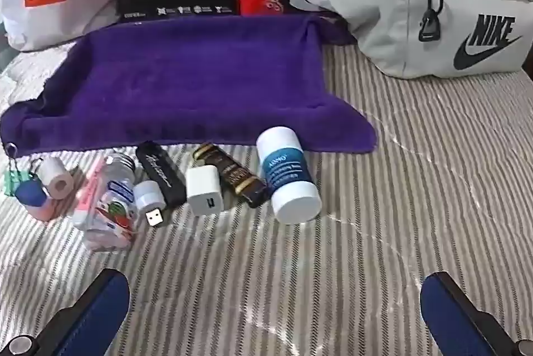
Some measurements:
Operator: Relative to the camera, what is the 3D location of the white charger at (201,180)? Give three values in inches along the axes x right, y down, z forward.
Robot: (-2.2, 0.2, 10.2)
